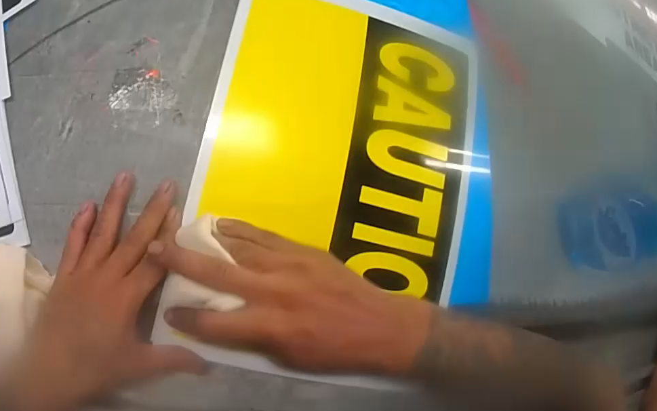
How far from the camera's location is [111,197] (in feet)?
0.975

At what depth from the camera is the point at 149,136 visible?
1.058 feet

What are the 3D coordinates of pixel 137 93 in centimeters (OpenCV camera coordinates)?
(-16.2, -9.8, 32.2)

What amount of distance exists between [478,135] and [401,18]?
140 mm

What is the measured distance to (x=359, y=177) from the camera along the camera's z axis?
1.178 ft

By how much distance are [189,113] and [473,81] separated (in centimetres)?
28.8

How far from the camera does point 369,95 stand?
14.52 inches

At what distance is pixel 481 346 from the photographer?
299mm

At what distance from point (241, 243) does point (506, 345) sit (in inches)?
8.94

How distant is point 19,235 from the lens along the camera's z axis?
10.89 inches

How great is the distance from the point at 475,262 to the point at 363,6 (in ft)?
0.882

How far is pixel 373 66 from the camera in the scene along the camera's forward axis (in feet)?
1.226

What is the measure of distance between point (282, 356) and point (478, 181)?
0.250 metres

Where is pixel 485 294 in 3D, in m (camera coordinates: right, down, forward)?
(0.162, 0.087, 0.394)

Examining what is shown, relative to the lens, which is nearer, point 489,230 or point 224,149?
point 224,149

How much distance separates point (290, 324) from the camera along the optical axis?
268mm

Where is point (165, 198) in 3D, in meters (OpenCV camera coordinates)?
(-0.126, -0.005, 0.307)

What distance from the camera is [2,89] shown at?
0.919ft

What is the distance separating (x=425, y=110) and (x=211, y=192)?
213 millimetres
